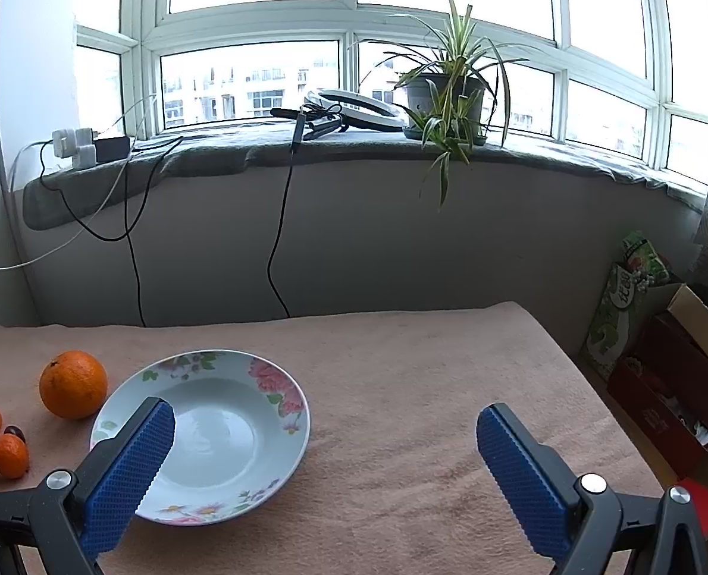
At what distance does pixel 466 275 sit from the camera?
61.0cm

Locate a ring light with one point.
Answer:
(363, 109)

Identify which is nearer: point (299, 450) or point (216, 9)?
point (299, 450)

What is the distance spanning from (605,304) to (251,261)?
736 millimetres

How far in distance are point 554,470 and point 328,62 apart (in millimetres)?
1337

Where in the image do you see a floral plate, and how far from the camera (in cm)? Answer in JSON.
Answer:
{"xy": [282, 394], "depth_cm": 28.9}

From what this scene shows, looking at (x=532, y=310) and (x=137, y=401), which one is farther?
(x=532, y=310)

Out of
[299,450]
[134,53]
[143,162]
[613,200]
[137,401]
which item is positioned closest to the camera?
[299,450]

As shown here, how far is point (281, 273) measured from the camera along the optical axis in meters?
0.55

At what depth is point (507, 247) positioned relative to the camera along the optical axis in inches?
23.66

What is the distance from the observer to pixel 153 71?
96.5 centimetres

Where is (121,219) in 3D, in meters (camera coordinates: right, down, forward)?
(-0.351, -0.108, 0.470)

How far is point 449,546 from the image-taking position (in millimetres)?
190

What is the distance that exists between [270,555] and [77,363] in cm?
24.0

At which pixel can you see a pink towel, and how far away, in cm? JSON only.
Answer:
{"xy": [381, 549], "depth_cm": 19.0}

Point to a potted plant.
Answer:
[446, 85]

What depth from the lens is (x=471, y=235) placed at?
0.58m

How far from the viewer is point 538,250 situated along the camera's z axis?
61.4cm

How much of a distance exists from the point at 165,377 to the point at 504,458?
30.2cm

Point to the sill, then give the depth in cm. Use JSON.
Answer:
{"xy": [529, 153], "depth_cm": 53.4}

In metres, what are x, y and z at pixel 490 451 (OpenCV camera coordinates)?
(0.041, 0.048, 0.096)

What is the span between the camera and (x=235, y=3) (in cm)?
90.6
